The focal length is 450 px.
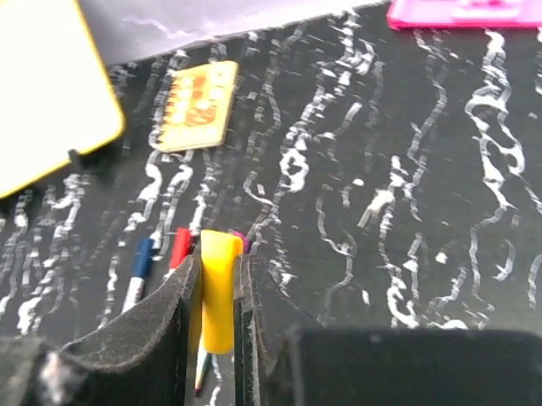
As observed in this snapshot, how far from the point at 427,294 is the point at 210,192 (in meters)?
0.222

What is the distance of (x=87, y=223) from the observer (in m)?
0.506

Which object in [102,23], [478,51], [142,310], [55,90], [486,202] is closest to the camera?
[142,310]

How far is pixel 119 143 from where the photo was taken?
1.772 ft

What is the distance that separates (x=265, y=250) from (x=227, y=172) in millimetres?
98

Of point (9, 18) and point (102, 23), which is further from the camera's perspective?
point (102, 23)

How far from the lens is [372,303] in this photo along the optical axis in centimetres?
32.8

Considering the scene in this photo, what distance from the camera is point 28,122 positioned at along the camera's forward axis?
0.538m

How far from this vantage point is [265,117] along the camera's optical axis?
0.449m

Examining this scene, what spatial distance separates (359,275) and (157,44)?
41.4cm

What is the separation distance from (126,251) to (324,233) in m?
0.215

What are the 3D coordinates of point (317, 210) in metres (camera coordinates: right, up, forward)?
(0.038, -0.006, 0.380)

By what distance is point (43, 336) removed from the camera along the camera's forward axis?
1.525 ft

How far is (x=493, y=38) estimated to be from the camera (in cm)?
37.3

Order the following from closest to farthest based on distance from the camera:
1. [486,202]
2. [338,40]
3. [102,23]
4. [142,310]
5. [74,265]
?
[142,310], [486,202], [338,40], [74,265], [102,23]

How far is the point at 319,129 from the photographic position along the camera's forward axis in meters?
0.414

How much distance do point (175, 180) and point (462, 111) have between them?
0.907 feet

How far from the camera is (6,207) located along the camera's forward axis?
1.963 feet

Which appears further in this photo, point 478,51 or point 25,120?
point 25,120

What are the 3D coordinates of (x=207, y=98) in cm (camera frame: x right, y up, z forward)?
(-6.9, 11.3, 48.5)

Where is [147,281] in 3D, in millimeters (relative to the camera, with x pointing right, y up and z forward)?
(-120, -77, 431)

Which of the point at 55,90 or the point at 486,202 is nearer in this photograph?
the point at 486,202

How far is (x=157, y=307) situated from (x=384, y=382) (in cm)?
7.0
